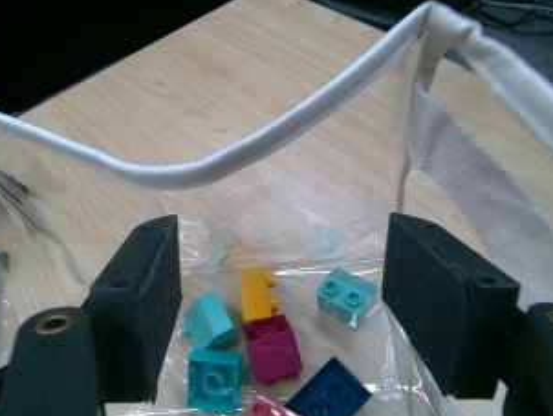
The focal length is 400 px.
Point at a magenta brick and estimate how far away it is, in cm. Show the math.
Location: (271, 343)
Endpoints: (263, 319), (280, 377)
Size in pixels = √((280 − 263)² + (377 − 319)²) = 60 px
Actual size ≈ 3.9 cm
Distance = focal length × actual size / size in pixels = 400 × 3.9 / 60 = 26.0 cm
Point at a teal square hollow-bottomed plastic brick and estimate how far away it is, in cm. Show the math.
Location: (346, 292)
Endpoints: (321, 284), (367, 307)
Size in pixels = √((367 − 321)² + (307 − 284)²) = 51 px
Actual size ≈ 3.3 cm
Distance = focal length × actual size / size in pixels = 400 × 3.3 / 51 = 25.9 cm
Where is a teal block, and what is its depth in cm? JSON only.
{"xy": [209, 328], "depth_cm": 26.0}
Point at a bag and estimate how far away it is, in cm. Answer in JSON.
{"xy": [44, 222], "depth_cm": 36.9}
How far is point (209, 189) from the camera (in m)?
0.369
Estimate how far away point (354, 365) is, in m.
0.266
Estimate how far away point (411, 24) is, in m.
0.127
